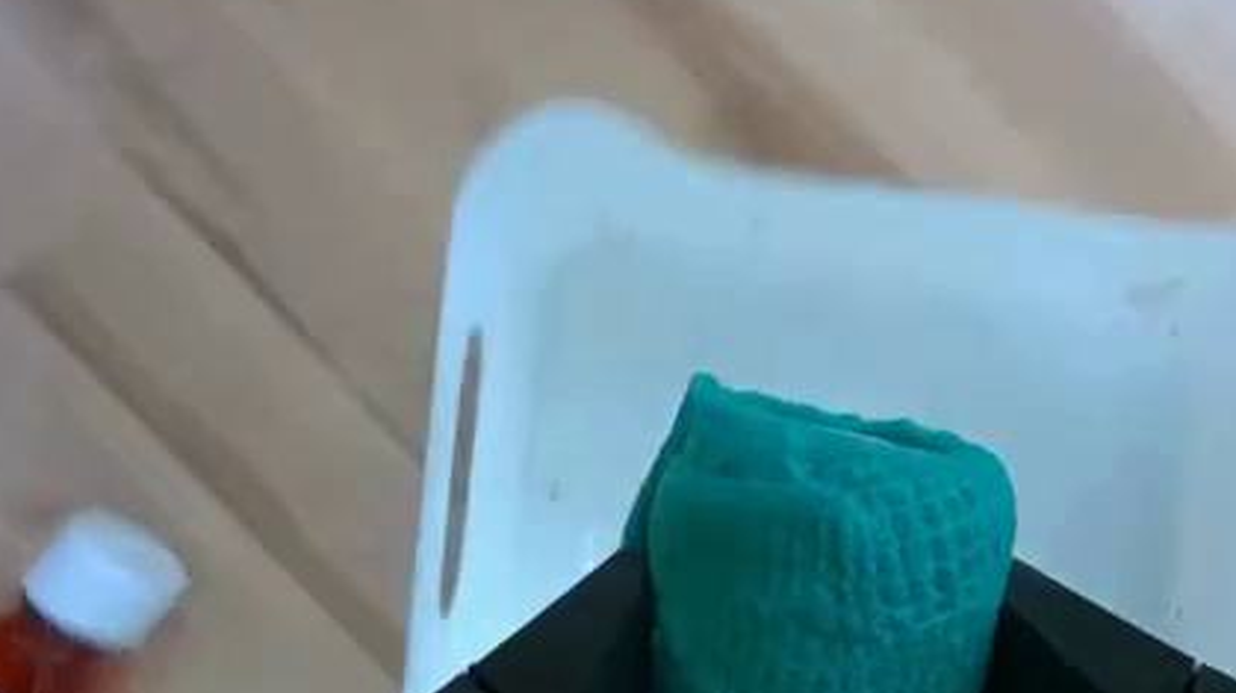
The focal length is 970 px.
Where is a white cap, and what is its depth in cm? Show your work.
Location: (107, 579)
Edges: (54, 541), (156, 621)
Size in the image = √((156 - 54)² + (621 - 541)²) = 130 px
Physical size ≈ 2.8 cm
Distance = focal length · physical size / size in the image = 970 · 2.8 / 130 = 20.9 cm
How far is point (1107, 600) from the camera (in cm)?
26.4
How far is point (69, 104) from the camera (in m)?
0.238
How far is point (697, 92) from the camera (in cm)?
25.3
